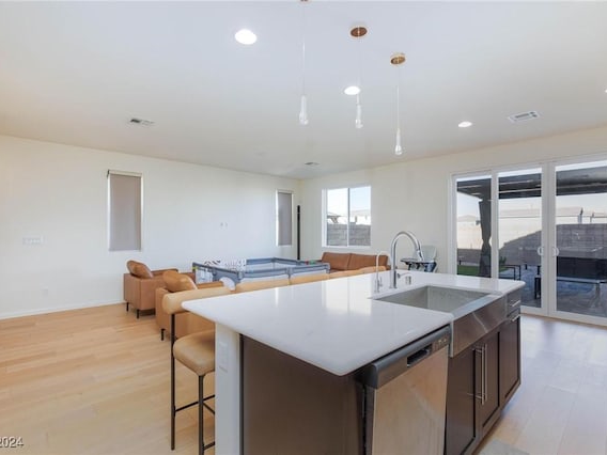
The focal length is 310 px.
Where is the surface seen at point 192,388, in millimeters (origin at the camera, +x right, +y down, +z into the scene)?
(-953, 1386, 2681)

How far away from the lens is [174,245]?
6.43 meters

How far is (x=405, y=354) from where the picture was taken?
1208 millimetres

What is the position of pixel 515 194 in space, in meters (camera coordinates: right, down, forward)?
(3.58, -0.55, 5.23)

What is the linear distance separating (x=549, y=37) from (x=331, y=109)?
2.08m

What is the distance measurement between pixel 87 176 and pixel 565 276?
806cm

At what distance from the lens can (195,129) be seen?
4.51m

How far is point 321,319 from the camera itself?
1440 mm

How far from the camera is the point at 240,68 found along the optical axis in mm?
2813

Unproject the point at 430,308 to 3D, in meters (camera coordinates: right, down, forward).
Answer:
(1.00, 0.64, 2.45)

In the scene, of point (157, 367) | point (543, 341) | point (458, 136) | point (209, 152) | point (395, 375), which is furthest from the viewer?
point (209, 152)

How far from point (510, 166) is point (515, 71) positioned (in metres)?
2.88

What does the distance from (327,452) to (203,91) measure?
10.8 feet

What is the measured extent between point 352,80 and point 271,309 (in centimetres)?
242

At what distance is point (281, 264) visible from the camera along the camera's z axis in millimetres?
6310

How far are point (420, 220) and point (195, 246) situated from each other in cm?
479

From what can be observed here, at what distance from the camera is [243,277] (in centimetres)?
450

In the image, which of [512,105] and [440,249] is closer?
[512,105]

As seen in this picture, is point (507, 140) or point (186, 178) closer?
point (507, 140)

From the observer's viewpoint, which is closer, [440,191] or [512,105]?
[512,105]

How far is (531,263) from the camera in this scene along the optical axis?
508 centimetres

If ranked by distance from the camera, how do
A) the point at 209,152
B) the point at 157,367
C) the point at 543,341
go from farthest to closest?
the point at 209,152
the point at 543,341
the point at 157,367

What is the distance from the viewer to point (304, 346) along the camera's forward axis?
1134 mm
